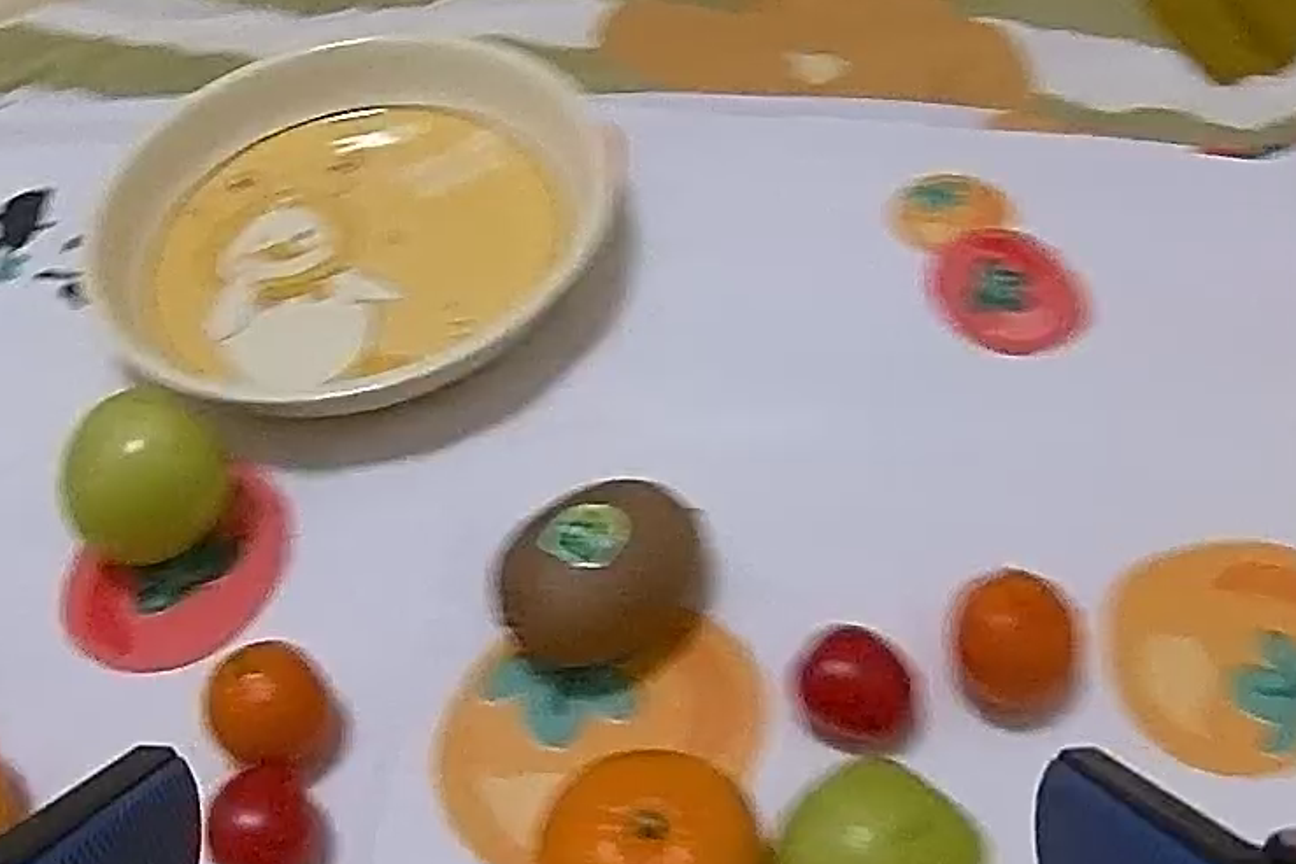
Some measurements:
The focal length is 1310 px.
**Question:** Between the kiwi @ (x=602, y=570) and the red cherry tomato @ (x=854, y=689), how far is it?
**Answer:** About 3.0 inches, straight-line.

**Question:** closer one? the green apple @ (x=874, y=863) / the kiwi @ (x=602, y=570)
**Answer:** That's the green apple.

**Question:** How about the kiwi @ (x=602, y=570), does it exceed 5 inches across?
**Answer:** No

